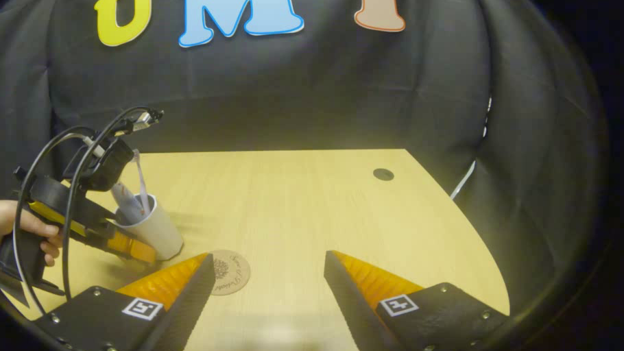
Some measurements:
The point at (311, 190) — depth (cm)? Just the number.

47.6

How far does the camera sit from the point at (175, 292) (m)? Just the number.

0.082

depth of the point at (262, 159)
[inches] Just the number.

22.9

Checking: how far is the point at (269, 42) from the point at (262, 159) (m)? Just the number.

0.348

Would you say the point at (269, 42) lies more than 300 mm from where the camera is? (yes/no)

Yes.

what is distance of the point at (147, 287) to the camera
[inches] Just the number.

3.1

